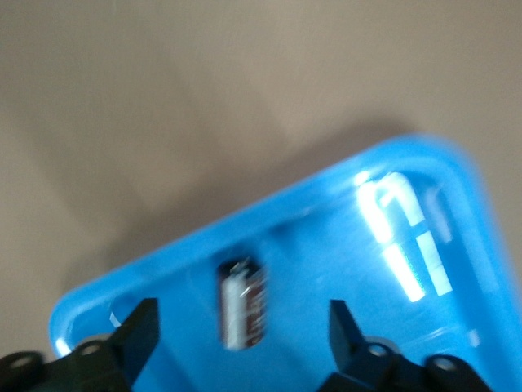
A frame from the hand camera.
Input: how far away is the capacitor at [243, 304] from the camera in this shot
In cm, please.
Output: 19.7 cm
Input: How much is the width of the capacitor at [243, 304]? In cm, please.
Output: 3.0 cm
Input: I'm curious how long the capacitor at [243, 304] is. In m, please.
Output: 0.062 m
